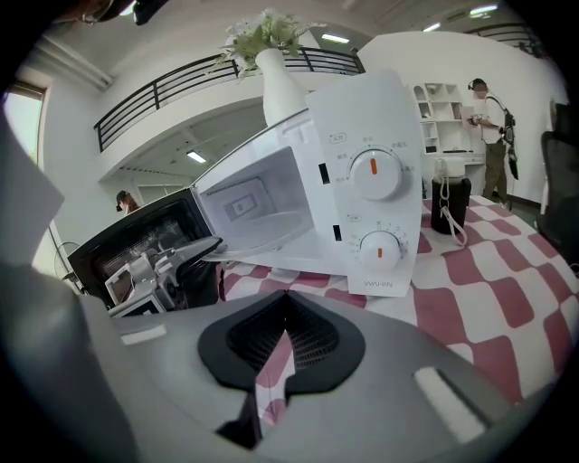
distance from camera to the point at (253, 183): 47 cm.
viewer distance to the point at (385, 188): 8 cm.
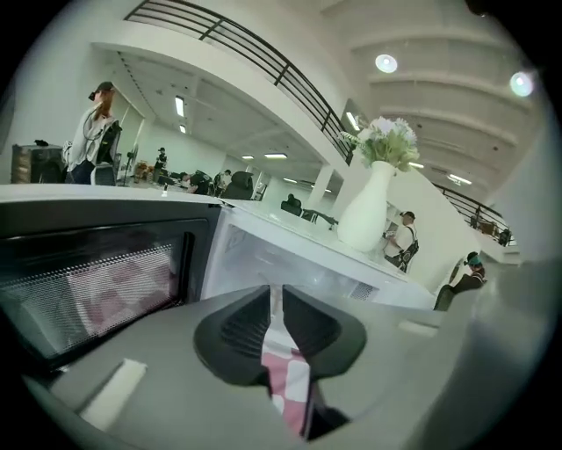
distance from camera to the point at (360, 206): 25 cm.
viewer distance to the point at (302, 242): 19 cm.
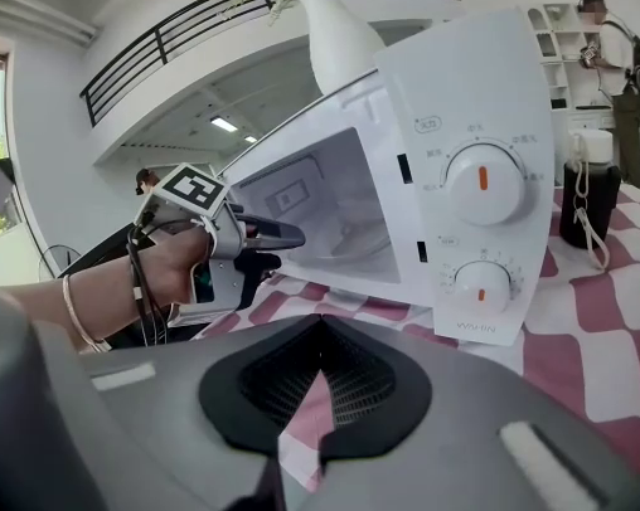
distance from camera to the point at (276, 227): 23 cm.
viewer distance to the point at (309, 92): 291 cm.
